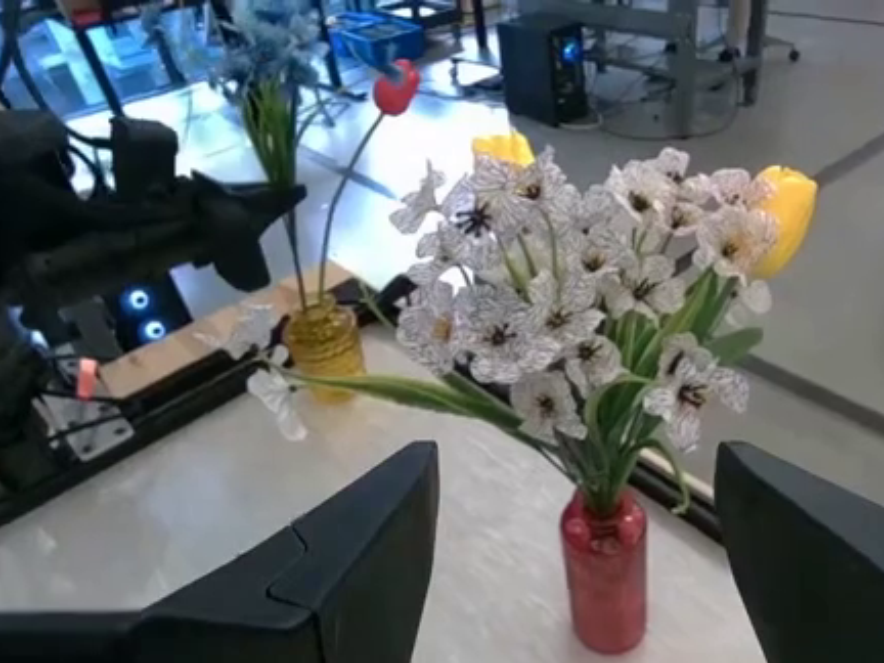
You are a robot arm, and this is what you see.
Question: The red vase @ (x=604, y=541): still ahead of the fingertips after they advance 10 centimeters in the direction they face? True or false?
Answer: true

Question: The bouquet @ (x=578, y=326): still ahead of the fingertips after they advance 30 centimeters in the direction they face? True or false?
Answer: false

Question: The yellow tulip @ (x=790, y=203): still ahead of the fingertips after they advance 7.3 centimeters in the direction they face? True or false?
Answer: true

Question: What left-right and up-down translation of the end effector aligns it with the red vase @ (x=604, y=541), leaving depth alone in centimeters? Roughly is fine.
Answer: right by 3 centimeters, down by 18 centimeters

